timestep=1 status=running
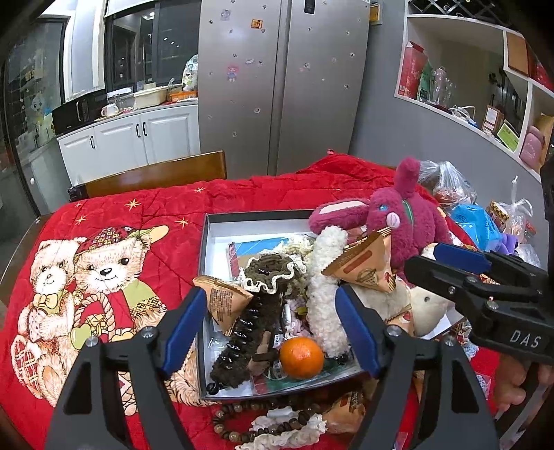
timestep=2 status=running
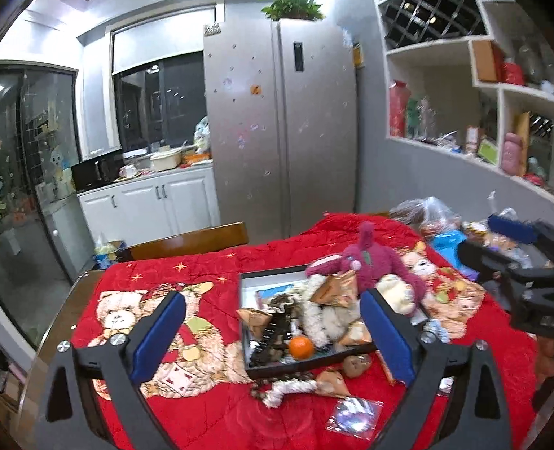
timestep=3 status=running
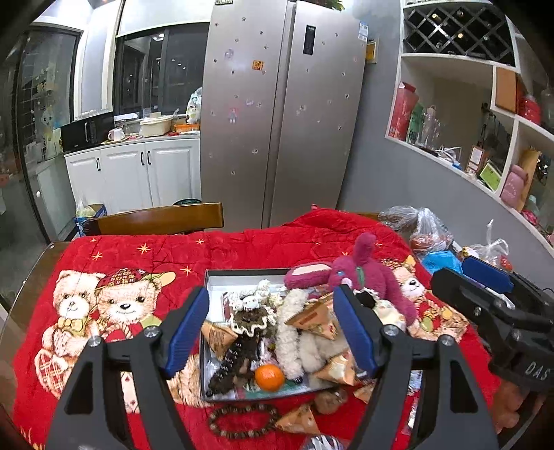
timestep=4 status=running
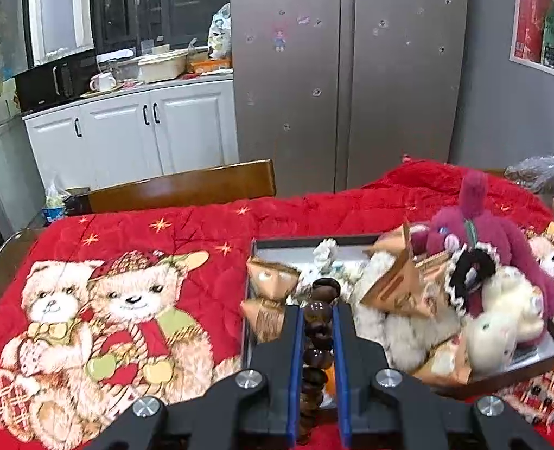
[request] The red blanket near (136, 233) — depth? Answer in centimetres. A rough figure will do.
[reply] Around 48 cm.
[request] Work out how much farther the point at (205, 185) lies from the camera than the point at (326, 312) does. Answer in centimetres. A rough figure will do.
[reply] Around 53 cm.
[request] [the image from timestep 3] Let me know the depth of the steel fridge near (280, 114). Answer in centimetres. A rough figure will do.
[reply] Around 103 cm.
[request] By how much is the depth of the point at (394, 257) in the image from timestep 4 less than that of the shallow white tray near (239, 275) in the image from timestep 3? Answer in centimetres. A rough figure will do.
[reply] 5 cm.
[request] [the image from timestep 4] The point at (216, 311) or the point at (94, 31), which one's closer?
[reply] The point at (216, 311).
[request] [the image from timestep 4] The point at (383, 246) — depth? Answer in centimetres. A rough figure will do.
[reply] Around 32 cm.
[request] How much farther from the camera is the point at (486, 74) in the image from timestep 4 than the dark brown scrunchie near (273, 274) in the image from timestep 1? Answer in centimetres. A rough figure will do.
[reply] 82 cm.
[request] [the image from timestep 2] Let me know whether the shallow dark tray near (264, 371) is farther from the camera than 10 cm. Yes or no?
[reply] Yes.
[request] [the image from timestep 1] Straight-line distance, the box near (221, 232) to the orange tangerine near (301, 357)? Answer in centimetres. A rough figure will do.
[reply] Around 19 cm.
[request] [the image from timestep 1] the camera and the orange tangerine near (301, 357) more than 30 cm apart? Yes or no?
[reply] No.
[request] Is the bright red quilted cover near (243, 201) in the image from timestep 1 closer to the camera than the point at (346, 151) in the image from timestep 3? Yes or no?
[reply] Yes.
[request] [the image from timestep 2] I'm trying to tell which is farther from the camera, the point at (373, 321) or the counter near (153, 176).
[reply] The counter near (153, 176).
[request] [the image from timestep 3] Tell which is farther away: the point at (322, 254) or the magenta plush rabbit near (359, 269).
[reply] The point at (322, 254).
